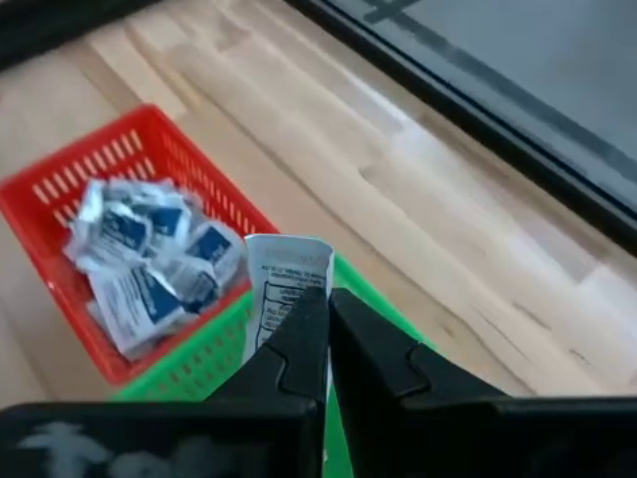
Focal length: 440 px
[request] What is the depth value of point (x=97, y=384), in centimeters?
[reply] 25.3
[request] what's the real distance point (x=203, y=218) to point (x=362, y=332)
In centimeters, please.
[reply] 20.5
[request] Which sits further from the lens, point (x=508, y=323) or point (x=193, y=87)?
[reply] point (x=193, y=87)
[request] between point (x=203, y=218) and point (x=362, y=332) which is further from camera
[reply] point (x=203, y=218)
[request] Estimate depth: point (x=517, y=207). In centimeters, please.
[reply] 33.0
